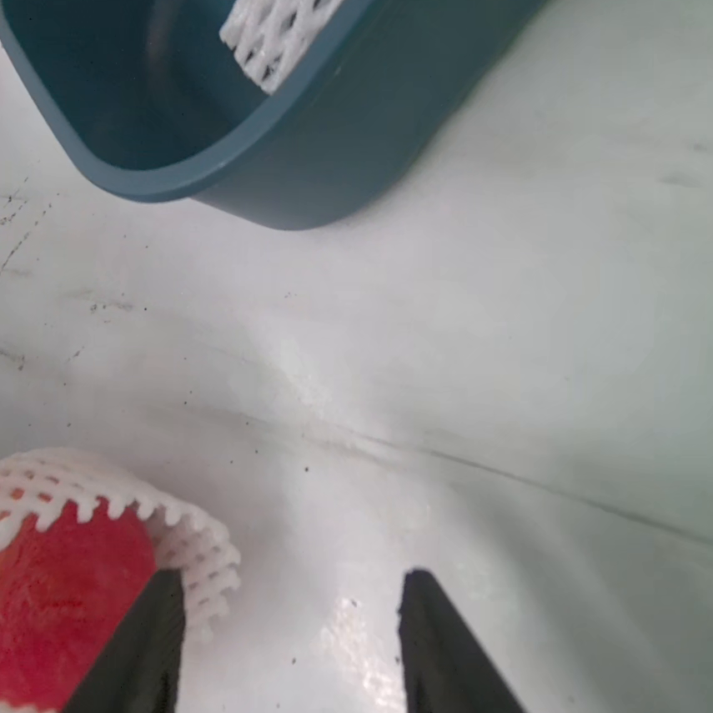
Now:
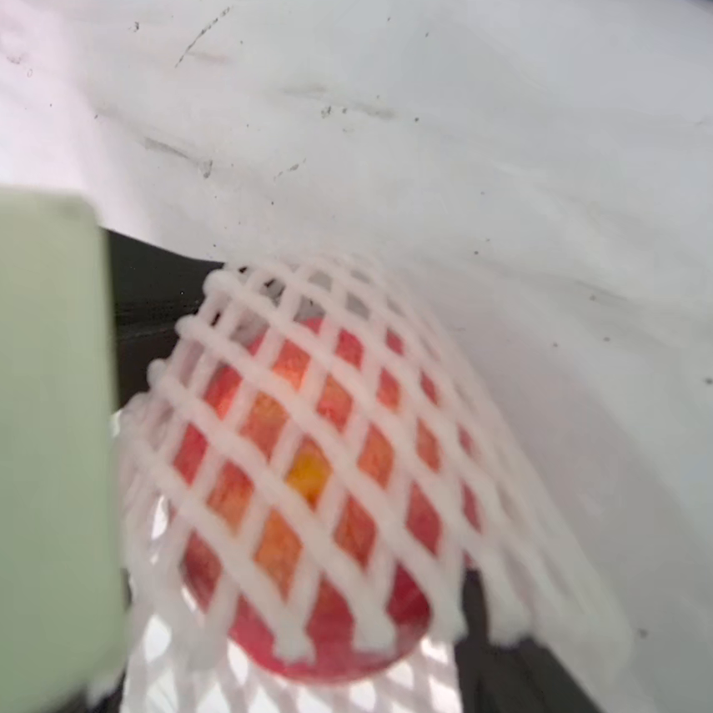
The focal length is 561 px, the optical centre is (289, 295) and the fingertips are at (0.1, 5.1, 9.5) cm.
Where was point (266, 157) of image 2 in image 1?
[58, 348]
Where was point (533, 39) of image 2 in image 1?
[203, 247]
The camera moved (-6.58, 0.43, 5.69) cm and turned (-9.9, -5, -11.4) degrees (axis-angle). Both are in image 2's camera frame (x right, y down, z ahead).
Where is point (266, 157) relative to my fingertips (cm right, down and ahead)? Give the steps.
Same point in image 1: (58, 348)
Lens distortion: small
Corrected for the turn = (58, 348) rotated by (9.9, 5, 11.4) degrees = (116, 210)
Parallax in x = 116 − 266 = -150 px
Pixels from centre = 116 − 289 = -173 px
Depth = (focal length × move right − pixels from centre × move ahead) / parallax = (561 × (-6.58) − (-173) × 5.69) / (-150) = (-3691.38 − (-984.37)) / (-150) = -2707.01 / (-150) = 18.0 cm
Right of the camera ≈ -0.7 cm
Down from the camera ≈ -4.1 cm
Offset = (right, down, depth) − fingertips = (-0.7, -4.1, 18.0) − (0.1, 5.1, 9.5) = (-0.8, -9.2, 8.5) cm
Between the fingers? no
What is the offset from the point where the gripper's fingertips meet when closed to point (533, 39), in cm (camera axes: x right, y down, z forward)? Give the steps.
Same point in image 1: (203, 247)
Lens distortion: small
Corrected for the turn = (203, 247) rotated by (9.9, 5, 11.4) degrees = (272, 137)
Parallax in x = 272 − 533 = -261 px
Pixels from centre = 272 − 289 = -17 px
Depth = (focal length × move right − pixels from centre × move ahead) / parallax = (561 × (-6.58) − (-17) × 5.69) / (-261) = (-3691.38 − (-96.73)) / (-261) = -3594.65 / (-261) = 13.8 cm
Right of the camera ≈ 6.0 cm
Down from the camera ≈ -5.9 cm
Offset = (right, down, depth) − fingertips = (6.0, -5.9, 13.8) − (0.1, 5.1, 9.5) = (5.9, -11.0, 4.3) cm
Between the fingers? no
